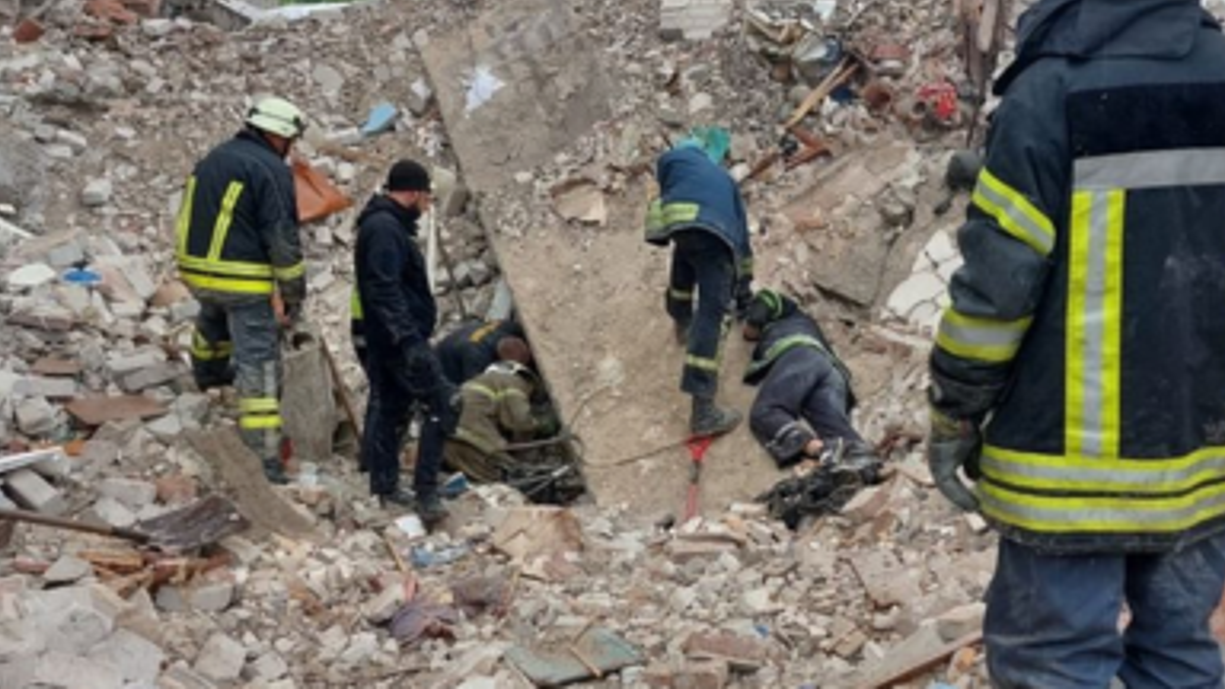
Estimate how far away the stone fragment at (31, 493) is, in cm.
572.7
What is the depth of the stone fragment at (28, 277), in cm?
808.2
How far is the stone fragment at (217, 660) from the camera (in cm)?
467.4
